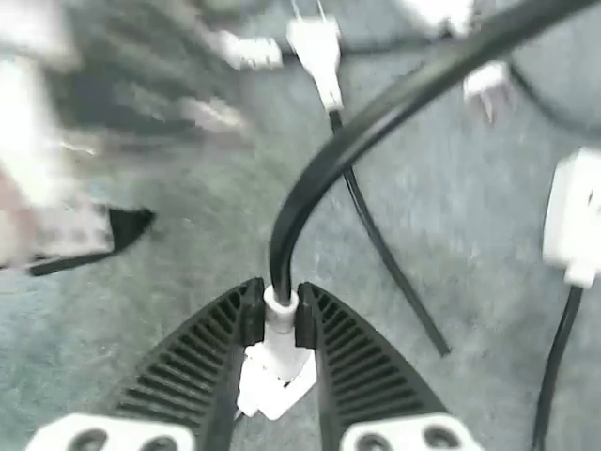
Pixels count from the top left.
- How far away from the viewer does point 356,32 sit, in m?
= 0.220
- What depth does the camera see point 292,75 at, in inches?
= 8.6
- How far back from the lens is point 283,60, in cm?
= 21.6
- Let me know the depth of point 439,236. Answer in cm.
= 21.2
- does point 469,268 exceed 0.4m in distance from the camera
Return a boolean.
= false
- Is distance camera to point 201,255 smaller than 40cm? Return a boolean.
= true
